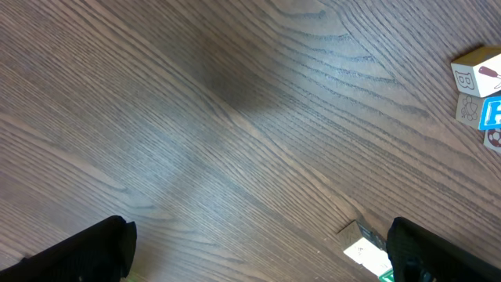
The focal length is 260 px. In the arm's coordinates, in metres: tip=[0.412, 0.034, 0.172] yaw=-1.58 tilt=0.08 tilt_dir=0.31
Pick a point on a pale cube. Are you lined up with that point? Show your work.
Pale cube: at (467, 78)
Going straight down, the gripper lands at: (255, 109)
Error right in the picture: about 0.186 m
Error up in the picture: about 0.038 m
Picture right, in the arm's axes = (cos(yaw), sin(yaw)) = (cos(-1.58), sin(-1.58)) = (-0.009, -1.000)
Picture up, in the arm's axes = (-sin(yaw), cos(yaw)) = (1.000, -0.009)
Move = error right * picture right + error up * picture up = 0.186 * (-0.009, -1.000) + 0.038 * (1.000, -0.009) = (0.036, -0.186) m
Target = tip + move = (0.412, 0.034) + (0.036, -0.186) = (0.448, -0.152) m
Length of the move = sqrt(0.036^2 + (-0.186)^2) = 0.189 m
Lined up (within 0.02 m)? 0.189 >= 0.02, so no
